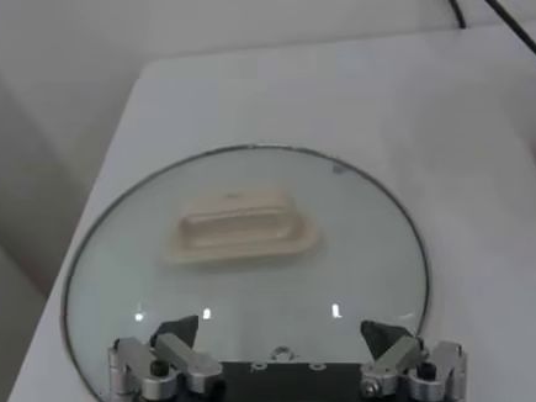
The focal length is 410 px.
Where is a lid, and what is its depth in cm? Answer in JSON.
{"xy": [284, 305], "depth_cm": 29.3}
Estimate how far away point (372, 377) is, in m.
0.145
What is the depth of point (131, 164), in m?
0.423
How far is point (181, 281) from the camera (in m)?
0.312
